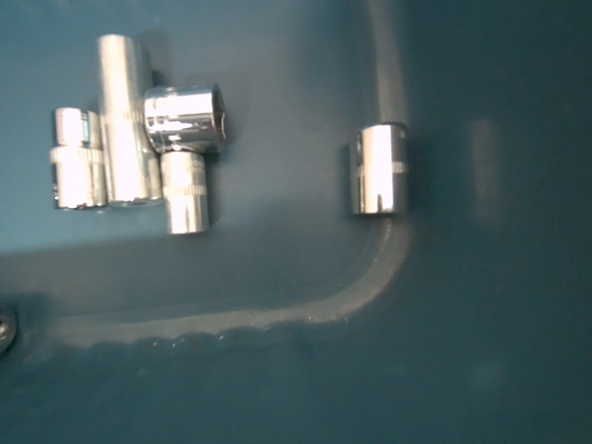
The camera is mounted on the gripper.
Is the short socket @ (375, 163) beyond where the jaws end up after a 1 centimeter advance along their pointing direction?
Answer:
yes
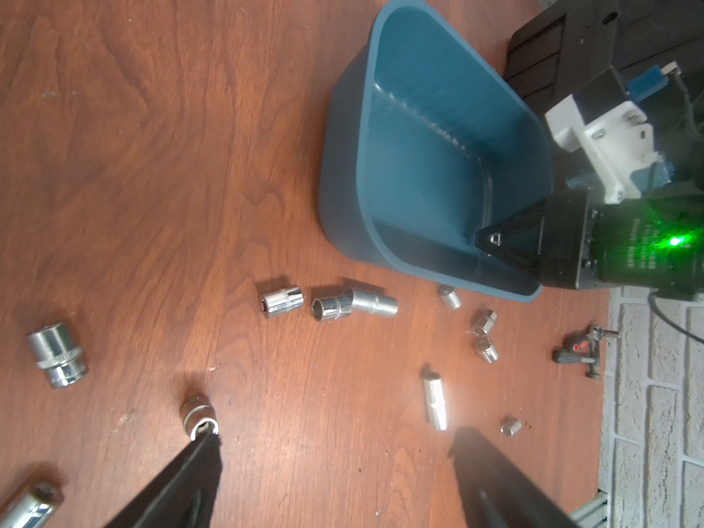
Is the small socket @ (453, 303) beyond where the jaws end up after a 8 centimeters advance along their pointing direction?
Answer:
yes
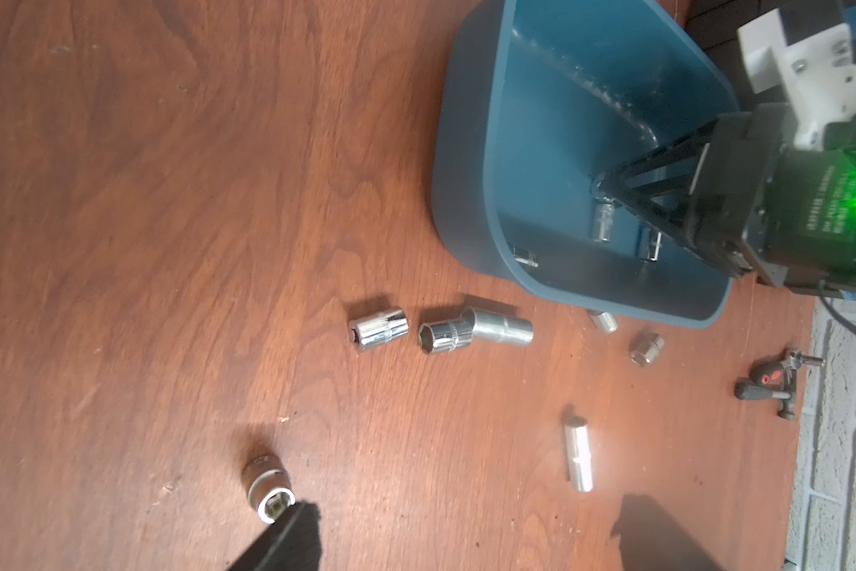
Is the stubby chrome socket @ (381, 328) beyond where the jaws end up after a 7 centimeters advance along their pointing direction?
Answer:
yes
